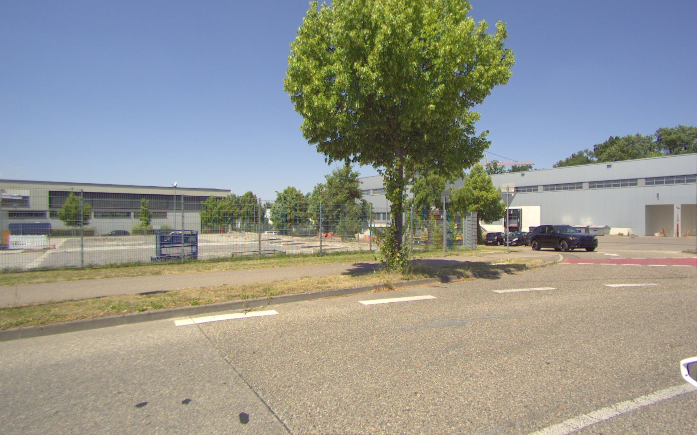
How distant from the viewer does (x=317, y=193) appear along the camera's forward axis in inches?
1596

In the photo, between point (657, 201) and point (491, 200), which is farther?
point (657, 201)

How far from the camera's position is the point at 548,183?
65.4 meters

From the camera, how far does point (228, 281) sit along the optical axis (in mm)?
7845

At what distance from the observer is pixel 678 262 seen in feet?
38.8

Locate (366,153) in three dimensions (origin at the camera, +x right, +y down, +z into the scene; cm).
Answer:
(38, -163, 904)

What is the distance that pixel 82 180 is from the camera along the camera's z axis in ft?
196

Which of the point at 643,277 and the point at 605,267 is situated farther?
the point at 605,267

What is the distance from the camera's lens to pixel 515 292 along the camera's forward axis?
6.95 m

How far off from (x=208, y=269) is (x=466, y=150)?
24.9ft

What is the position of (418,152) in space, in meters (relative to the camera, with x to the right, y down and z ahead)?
(1.76, -1.71, 9.35)

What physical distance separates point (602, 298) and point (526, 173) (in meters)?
67.9

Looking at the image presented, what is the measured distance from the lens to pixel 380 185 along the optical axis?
8985mm

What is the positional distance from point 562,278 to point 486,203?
3651cm

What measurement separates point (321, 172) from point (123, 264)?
105 feet

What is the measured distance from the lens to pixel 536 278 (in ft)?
28.2

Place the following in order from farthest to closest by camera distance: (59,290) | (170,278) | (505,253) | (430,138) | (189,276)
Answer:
(505,253)
(430,138)
(189,276)
(170,278)
(59,290)

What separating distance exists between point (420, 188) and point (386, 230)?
21298 millimetres

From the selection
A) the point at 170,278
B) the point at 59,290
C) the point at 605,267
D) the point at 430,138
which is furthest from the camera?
the point at 605,267

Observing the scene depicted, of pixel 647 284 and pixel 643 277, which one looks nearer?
pixel 647 284

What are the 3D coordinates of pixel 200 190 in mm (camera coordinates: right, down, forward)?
(-29896, -5592, 70990)

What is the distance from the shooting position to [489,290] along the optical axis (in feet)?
23.5

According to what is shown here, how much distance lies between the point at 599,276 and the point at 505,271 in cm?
220
